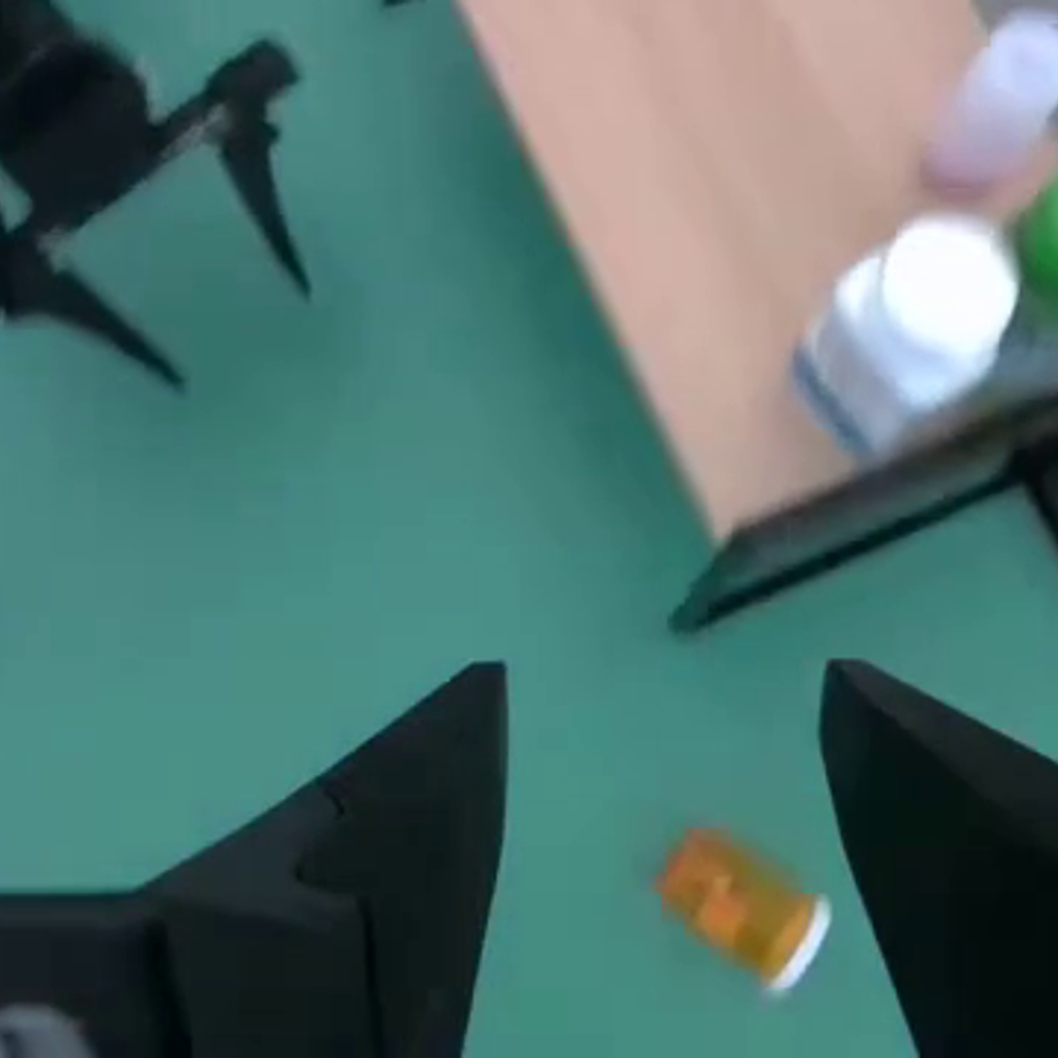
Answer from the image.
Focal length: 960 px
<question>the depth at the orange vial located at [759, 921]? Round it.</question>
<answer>about 40 centimetres</answer>
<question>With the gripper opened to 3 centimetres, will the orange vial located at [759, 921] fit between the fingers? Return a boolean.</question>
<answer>false</answer>
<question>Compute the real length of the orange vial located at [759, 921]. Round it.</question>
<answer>about 7 centimetres</answer>
